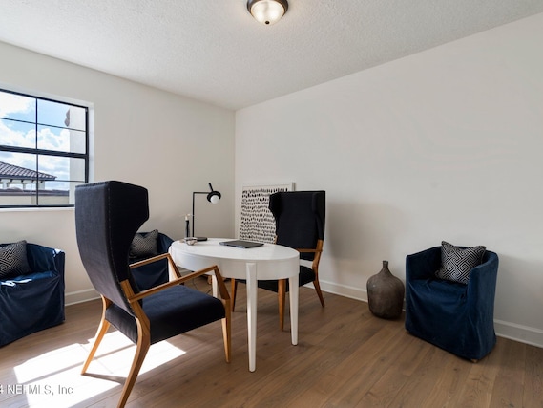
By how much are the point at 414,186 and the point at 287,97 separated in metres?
2.07

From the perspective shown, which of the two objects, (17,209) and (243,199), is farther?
(243,199)

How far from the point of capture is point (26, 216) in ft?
10.3

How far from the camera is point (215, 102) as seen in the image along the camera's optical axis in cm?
466

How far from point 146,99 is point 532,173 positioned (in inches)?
160

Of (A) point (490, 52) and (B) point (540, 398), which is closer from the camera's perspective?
(B) point (540, 398)

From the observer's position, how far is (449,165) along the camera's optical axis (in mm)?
2948

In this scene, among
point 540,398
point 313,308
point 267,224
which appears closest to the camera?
point 540,398

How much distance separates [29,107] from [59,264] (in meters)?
1.67

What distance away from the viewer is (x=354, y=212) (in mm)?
3614

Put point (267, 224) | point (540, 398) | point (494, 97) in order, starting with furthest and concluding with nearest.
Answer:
1. point (267, 224)
2. point (494, 97)
3. point (540, 398)

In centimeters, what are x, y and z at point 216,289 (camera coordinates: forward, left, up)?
(303, 52, -81)

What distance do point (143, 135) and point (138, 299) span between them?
2.71 metres

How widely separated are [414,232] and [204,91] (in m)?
3.07

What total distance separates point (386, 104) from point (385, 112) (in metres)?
0.08

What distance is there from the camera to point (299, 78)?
3.77m

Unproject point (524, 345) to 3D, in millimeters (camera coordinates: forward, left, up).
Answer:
(2537, -2019, -1127)

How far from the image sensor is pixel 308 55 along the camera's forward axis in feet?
10.5

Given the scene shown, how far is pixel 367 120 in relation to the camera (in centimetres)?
350

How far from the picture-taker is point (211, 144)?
4745mm

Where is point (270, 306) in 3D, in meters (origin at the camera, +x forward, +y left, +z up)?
(3.36, 0.01, -1.07)

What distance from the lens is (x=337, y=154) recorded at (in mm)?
3771

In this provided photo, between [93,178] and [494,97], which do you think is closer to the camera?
[494,97]
